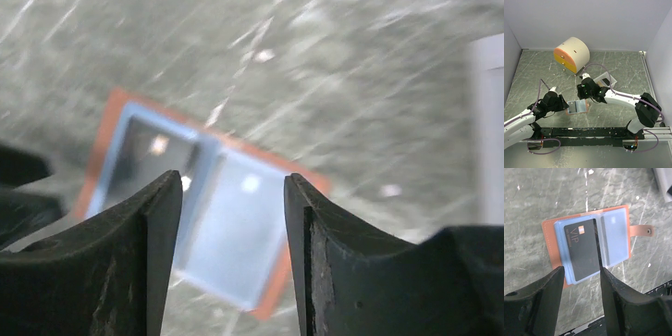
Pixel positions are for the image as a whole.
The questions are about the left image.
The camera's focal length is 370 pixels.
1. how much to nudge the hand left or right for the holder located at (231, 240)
Left by 0.6 centimetres.
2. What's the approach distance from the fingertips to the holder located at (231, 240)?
About 1.3 centimetres.
